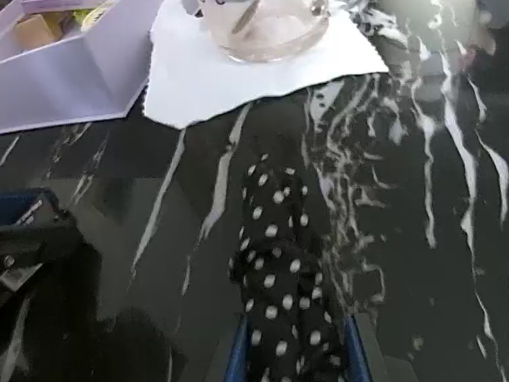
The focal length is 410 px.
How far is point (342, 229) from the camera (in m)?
0.15
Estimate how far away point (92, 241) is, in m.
0.17
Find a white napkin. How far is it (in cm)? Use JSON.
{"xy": [196, 82], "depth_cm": 22.3}
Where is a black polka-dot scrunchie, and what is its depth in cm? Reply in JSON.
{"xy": [296, 356], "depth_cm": 10.4}
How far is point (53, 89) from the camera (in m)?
0.21
